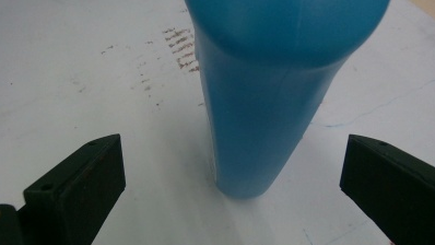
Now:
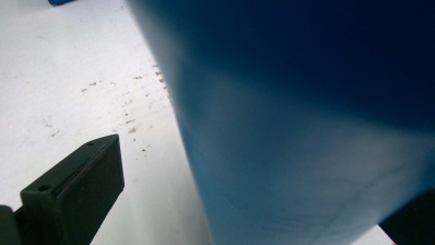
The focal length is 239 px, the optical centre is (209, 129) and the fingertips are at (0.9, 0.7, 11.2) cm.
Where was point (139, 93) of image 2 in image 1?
[151, 56]
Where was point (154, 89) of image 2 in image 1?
[164, 53]
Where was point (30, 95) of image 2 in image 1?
[55, 56]
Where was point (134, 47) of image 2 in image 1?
[145, 13]
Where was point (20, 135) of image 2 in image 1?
[52, 90]
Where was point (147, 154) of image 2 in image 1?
[160, 108]
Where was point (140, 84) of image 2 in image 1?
[152, 48]
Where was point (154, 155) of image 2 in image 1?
[167, 110]
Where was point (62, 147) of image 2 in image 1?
[90, 100]
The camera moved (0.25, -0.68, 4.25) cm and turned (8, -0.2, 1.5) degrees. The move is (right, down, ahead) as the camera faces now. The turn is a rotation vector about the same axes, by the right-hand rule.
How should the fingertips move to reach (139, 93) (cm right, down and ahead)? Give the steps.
Match in image 1: (151, 56)
Lens distortion: small
With the camera's turn undone = (151, 56) rotated by (-8, 0.2, -1.5) degrees = (152, 93)
Disparity in x = 152 - 139 = 13 px
Pixels from centre = 152 - 209 = -57 px
Depth = (focal length * move right - pixels from centre * move ahead) / disparity = (239 * 0.25 - (-57) * 4.25) / 13 = (59.75 - (-242.25)) / 13 = 302 / 13 = 23.2 cm
Right of the camera = (x - centre x) * depth / focal length = (139 - 209) * 23.2 / 239 = -6.8 cm
Down from the camera = (y - centre y) * depth / focal length = (93 - 129) * 23.2 / 239 = -3.5 cm
From the fingertips = (right, down, depth) - fingertips = (-6.8, -3.5, 23.2) - (0.9, 0.7, 11.2) = (-7.7, -4.2, 12.0) cm
Would the fingertips close on that exact spot? no
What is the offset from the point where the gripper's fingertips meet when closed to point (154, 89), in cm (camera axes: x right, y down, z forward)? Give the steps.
Match in image 1: (164, 53)
Lens distortion: small, but there's too little parallax to triangulate reliably
Depth ≈ 22.4 cm
Right of the camera = (x - centre x) * depth / focal length = (154 - 209) * 22.4 / 239 = -5.2 cm
Down from the camera = (y - centre y) * depth / focal length = (89 - 129) * 22.4 / 239 = -3.7 cm
From the fingertips = (right, down, depth) - fingertips = (-5.2, -3.7, 22.4) - (0.9, 0.7, 11.2) = (-6.1, -4.4, 11.2) cm
Would the fingertips close on that exact spot? no
